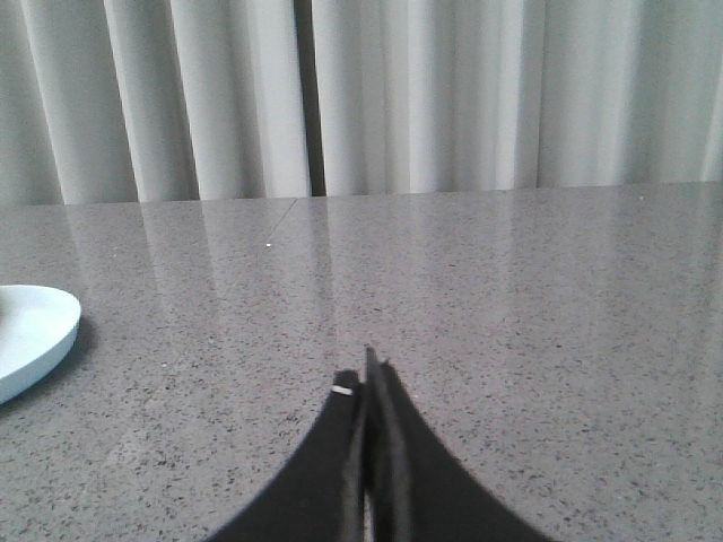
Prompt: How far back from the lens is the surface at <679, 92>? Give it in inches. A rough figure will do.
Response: 27

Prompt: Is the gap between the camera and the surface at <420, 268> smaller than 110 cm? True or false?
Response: True.

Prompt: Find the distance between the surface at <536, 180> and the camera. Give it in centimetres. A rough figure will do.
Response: 74

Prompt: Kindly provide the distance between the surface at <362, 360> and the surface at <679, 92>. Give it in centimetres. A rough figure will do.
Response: 59

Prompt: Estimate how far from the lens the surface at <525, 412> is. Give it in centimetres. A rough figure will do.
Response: 28

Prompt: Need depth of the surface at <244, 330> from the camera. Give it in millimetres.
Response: 387

